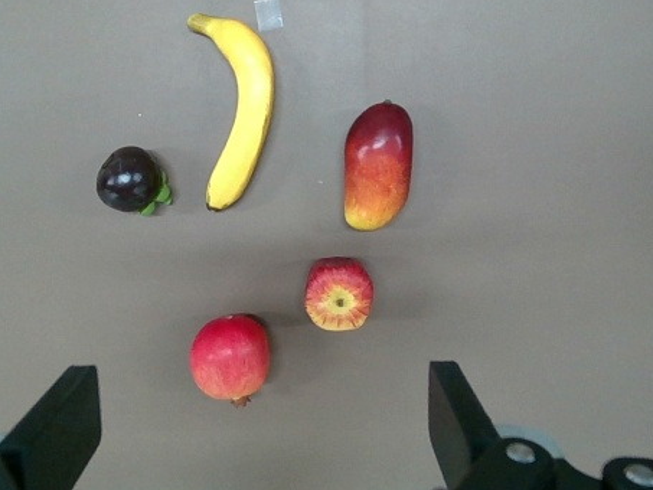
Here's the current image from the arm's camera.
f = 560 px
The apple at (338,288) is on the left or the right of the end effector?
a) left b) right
b)
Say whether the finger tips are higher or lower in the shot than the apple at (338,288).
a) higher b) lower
b)
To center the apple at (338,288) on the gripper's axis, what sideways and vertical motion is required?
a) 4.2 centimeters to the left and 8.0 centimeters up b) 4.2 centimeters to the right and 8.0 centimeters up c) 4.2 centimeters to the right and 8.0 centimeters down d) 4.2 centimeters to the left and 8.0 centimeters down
c)
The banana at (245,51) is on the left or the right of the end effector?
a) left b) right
a)
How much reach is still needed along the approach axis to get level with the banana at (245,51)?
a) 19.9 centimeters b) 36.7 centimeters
b)
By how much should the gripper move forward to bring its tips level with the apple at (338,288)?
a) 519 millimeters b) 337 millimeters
b)
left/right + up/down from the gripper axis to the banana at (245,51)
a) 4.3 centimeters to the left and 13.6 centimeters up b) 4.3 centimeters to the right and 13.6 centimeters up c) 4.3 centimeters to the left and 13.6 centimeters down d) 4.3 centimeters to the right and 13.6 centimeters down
a)
